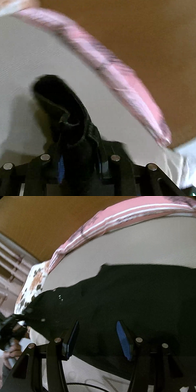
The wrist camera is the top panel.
How far from the camera would you say pixel x=32, y=11 is, in centimeters? Leave out the unit.
33.9
How far from the camera would you say pixel x=15, y=93 is, in centimeters? Leave out the unit.
19.3
How far from the camera would you say the brown wooden panel @ x=149, y=16 is, in centimeters? Leave out the unit.
48.3
How far from the camera would you say pixel x=1, y=45 is, in centimeters? Leave out the unit.
21.0
How far from the camera would you say pixel x=16, y=56 is, in centimeters? Leave out the unit.
23.8
How far from the camera would you say pixel x=120, y=118 is, in centimeters? Leave out the unit.
47.4
Measure the straight-line distance from the brown wooden panel @ x=149, y=16 to pixel x=15, y=93. (Unit: centimeters) Leave out the unit.
65.0
